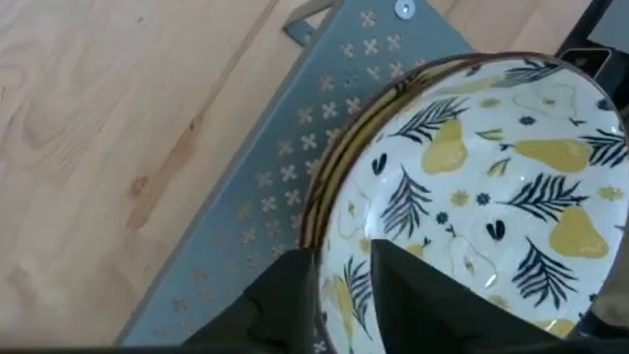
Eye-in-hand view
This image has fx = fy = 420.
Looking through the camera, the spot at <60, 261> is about 0.29 meters away.
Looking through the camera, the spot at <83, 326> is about 0.31 meters away.
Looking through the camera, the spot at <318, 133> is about 0.20 meters away.
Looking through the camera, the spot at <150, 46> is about 0.28 meters away.
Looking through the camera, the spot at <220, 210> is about 0.19 meters away.
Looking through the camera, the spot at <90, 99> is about 0.28 meters away.
